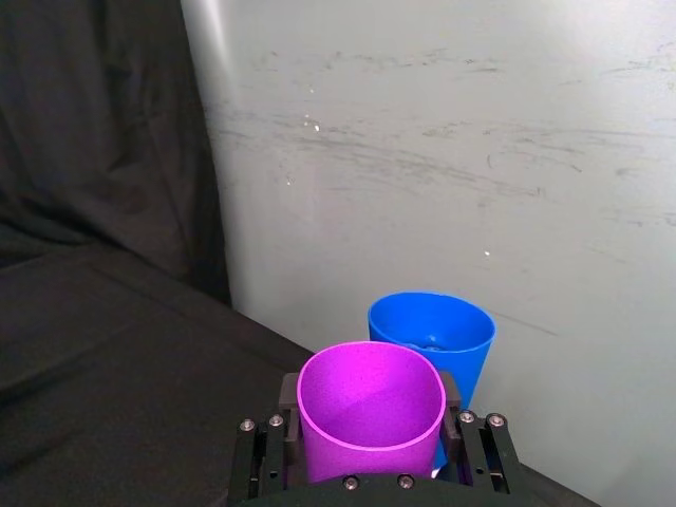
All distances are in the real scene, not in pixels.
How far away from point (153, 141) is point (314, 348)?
0.549 meters

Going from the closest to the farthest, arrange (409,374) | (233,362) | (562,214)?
(409,374), (233,362), (562,214)

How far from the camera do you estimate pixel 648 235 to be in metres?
0.443

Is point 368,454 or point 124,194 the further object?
point 124,194

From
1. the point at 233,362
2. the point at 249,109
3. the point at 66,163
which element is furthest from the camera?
the point at 249,109

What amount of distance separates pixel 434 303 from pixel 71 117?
2.106 feet

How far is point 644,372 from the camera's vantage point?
49.6 centimetres

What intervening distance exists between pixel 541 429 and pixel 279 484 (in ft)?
2.088

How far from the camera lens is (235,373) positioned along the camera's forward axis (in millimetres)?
439

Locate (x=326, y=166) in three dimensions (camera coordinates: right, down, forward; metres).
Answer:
(-0.018, -0.153, 0.728)

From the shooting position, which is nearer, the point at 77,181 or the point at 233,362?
the point at 233,362

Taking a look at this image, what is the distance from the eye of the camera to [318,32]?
637 millimetres

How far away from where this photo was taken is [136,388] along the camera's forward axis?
0.422 meters

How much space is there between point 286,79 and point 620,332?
62.5cm

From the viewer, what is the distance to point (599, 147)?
44.4cm

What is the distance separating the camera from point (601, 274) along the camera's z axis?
0.488 metres

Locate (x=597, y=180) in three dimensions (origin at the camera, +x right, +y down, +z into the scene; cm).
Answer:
(28.8, -8.2, 45.7)

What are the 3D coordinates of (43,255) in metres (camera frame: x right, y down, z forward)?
(-0.499, 0.002, 0.700)

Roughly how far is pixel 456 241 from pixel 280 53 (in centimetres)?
43.4

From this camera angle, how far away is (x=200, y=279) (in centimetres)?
82.4

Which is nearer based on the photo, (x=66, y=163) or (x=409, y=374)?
(x=409, y=374)

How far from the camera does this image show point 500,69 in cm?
48.3

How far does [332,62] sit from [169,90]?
0.293 meters
